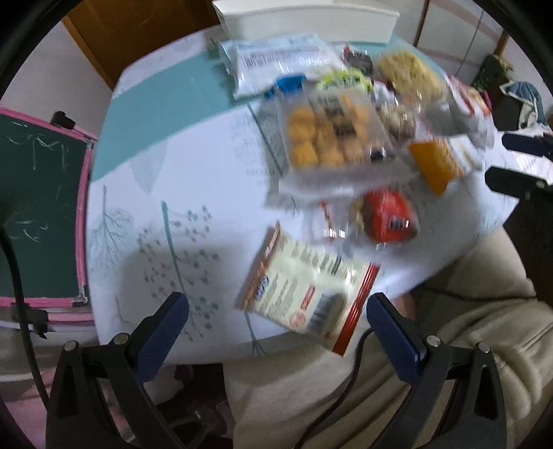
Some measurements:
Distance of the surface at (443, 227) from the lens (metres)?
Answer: approx. 0.157 m
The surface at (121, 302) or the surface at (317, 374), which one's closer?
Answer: the surface at (317, 374)
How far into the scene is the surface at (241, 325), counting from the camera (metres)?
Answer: approx. 0.156 m
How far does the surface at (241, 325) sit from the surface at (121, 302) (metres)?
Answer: approx. 0.133 m
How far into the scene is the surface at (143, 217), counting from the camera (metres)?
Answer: approx. 0.191 m
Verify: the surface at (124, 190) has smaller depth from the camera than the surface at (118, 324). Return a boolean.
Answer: false
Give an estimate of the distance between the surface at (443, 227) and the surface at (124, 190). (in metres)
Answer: approx. 0.348 m
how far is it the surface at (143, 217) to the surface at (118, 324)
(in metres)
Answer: approx. 0.119 m
